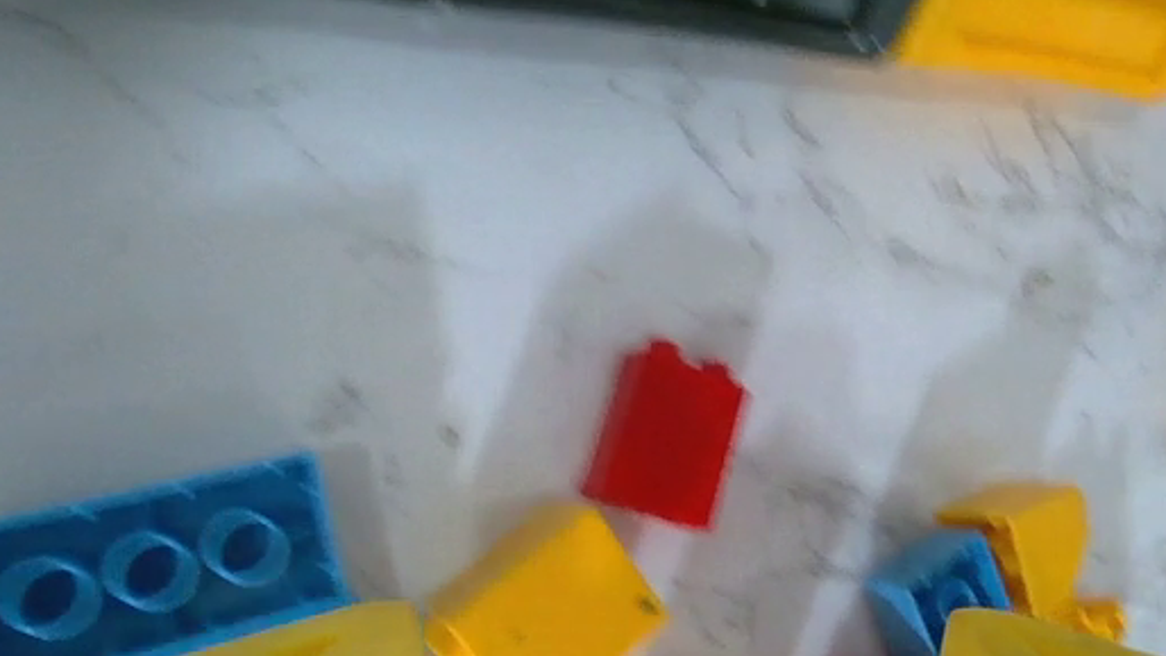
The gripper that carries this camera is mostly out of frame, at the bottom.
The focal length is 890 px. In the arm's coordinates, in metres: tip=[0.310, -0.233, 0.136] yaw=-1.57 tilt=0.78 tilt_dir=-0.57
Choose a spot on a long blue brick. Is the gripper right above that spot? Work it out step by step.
Long blue brick: at (146, 573)
Where the gripper would land: (432, 556)
Gap right in the picture ≈ -0.057 m
Gap up in the picture ≈ 0.000 m
Picture right, in the arm's axes = (cos(yaw), sin(yaw)) = (cos(-1.57), sin(-1.57)) = (0.001, -1.000)
Picture up, in the arm's axes = (-sin(yaw), cos(yaw)) = (1.000, 0.001)
Move = gap right * picture right + gap up * picture up = -0.057 * (0.001, -1.000) + 0.000 * (1.000, 0.001) = (0.000, 0.057) m
Goal = tip + move = (0.310, -0.233) + (0.000, 0.057) = (0.310, -0.176) m
Distance to move = sqrt(0.000^2 + 0.057^2) = 0.057 m
Lined up (within 0.02 m)? 0.057 >= 0.02, so no
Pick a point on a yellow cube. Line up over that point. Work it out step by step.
Yellow cube: at (543, 611)
Where the gripper would land: (432, 556)
Gap right in the picture ≈ 0.016 m
Gap up in the picture ≈ -0.009 m
Picture right, in the arm's axes = (cos(yaw), sin(yaw)) = (cos(-1.57), sin(-1.57)) = (0.001, -1.000)
Picture up, in the arm's axes = (-sin(yaw), cos(yaw)) = (1.000, 0.001)
Move = gap right * picture right + gap up * picture up = 0.016 * (0.001, -1.000) + (-0.009) * (1.000, 0.001) = (-0.009, -0.016) m
Goal = tip + move = (0.310, -0.233) + (-0.009, -0.016) = (0.301, -0.249) m
Distance to move = sqrt((-0.009)^2 + (-0.016)^2) = 0.018 m
Lined up before the move (within 0.02 m)? 0.018 < 0.02, so yes
